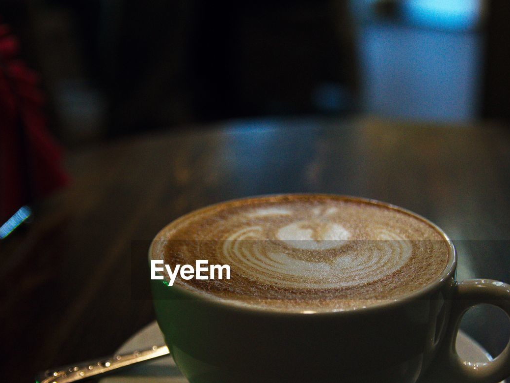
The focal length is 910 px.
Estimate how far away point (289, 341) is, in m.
0.301
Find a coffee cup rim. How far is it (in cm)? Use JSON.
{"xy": [319, 310], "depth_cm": 29.6}
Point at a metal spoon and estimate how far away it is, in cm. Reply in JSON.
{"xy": [93, 368], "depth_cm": 36.2}
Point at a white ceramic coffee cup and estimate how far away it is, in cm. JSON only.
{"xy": [331, 354], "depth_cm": 30.2}
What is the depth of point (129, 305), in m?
0.453
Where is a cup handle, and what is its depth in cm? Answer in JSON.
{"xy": [495, 368], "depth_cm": 33.2}
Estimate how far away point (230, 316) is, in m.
0.304
